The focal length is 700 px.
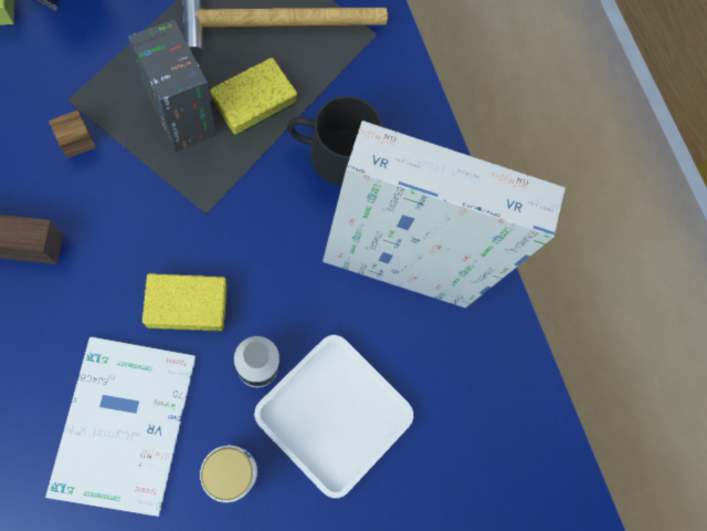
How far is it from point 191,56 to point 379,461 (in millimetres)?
560

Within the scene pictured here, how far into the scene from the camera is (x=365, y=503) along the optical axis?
889 millimetres

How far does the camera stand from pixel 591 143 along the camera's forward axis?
1057mm

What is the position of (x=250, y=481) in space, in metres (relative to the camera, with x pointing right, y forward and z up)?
(-0.112, 0.761, -0.234)

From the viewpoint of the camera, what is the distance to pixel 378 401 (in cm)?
92.3

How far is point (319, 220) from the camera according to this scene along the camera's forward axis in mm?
984

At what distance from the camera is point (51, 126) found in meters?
0.94

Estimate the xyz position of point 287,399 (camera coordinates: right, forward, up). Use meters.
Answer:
(-0.085, 0.910, -0.174)

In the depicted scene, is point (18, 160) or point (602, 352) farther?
point (602, 352)

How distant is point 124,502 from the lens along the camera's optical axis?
850mm

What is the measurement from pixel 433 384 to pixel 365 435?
11.4 cm

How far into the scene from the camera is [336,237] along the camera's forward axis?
2.804 feet

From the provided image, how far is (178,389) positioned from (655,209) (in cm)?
67.8

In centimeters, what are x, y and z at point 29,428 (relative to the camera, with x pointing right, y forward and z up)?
(-40.1, 86.9, -20.1)

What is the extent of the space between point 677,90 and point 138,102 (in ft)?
6.05

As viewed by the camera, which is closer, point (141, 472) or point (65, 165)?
point (141, 472)

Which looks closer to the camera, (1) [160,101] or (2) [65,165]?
(1) [160,101]

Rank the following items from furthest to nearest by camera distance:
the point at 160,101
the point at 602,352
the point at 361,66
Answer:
the point at 602,352, the point at 361,66, the point at 160,101

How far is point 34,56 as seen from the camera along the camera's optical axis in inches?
39.46

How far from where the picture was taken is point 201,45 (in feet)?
3.32

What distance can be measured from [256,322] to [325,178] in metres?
0.23

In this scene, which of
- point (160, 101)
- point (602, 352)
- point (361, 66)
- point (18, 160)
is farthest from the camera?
point (602, 352)

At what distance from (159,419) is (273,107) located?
1.471 feet
